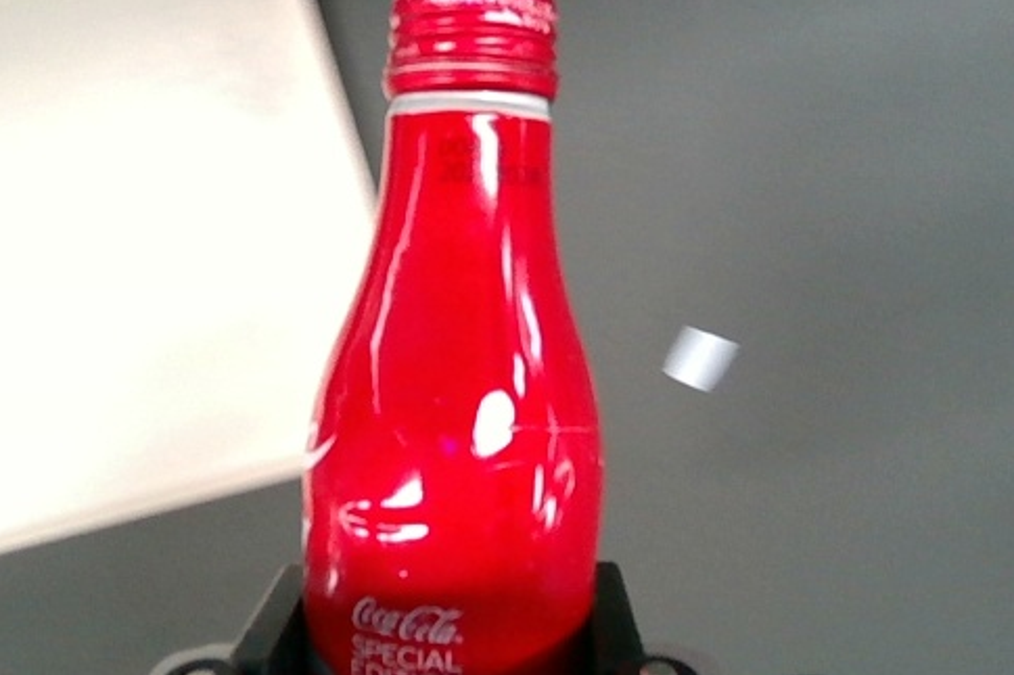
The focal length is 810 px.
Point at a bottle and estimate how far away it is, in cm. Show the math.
Pixel: (454, 439)
Endpoints: (318, 398), (592, 398)
Apparent span = 592 - 318 = 274 px
Real span ~ 4.4 cm
Depth = focal length * real span / apparent span = 810 * 4.4 / 274 = 13.0 cm
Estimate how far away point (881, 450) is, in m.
0.426
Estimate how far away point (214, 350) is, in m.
0.399
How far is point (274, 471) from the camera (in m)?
0.417
